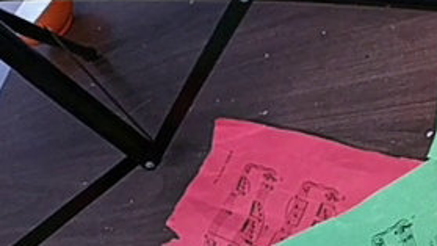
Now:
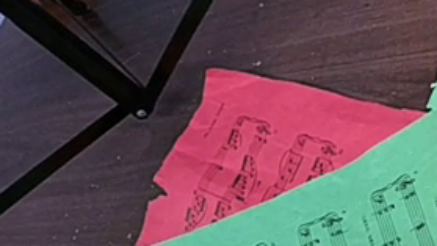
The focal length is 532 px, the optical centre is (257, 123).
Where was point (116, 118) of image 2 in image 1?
[127, 168]
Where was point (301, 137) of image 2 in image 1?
[306, 183]
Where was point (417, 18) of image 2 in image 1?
[414, 69]
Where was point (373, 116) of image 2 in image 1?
[374, 164]
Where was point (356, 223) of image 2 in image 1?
out of view
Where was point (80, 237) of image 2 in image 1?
out of view
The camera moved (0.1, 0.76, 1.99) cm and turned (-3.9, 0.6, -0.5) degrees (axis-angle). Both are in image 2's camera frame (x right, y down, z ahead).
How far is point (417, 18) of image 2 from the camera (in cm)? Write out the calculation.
In image 1: (414, 69)
Lens distortion: too large to triangulate
Estimated depth ≈ 30.7 cm
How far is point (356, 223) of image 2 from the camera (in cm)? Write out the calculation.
In image 1: out of view, so can't triangulate
Estimated depth ≈ 26.2 cm
